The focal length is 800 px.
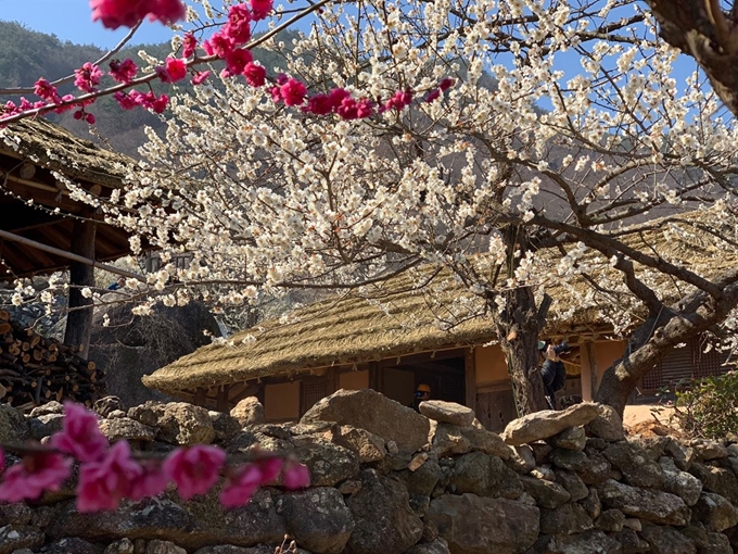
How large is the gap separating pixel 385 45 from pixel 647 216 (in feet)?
77.2

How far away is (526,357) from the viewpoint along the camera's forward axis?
6934mm

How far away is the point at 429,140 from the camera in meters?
5.07

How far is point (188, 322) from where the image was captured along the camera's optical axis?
21734 mm

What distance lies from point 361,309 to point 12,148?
248 inches

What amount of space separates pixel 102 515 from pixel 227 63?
7.17 ft

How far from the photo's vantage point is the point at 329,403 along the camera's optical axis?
5109 mm

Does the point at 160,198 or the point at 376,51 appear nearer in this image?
the point at 376,51

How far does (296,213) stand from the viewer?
17.5 feet

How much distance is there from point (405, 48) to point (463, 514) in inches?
116

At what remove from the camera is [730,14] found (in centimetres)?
257

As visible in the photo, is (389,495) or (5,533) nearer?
(5,533)

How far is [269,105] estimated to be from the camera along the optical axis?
7.35 m

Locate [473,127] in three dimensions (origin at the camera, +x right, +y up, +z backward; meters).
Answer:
(0.69, 0.99, -5.28)

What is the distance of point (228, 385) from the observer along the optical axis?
42.9 feet

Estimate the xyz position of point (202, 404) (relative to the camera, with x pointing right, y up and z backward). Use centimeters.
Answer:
(-287, -220, -1373)

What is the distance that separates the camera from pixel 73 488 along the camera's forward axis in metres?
3.66

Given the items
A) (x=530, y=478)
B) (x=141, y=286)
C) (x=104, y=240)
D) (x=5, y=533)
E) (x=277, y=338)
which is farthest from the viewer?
(x=277, y=338)

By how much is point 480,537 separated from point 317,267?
6.71ft

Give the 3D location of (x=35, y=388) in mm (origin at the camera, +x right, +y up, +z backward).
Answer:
(-3168, -1056, -7559)

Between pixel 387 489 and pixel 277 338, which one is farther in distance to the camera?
pixel 277 338

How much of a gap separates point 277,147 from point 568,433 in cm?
286

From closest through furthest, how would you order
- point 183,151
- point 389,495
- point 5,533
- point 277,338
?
point 5,533 < point 389,495 < point 183,151 < point 277,338
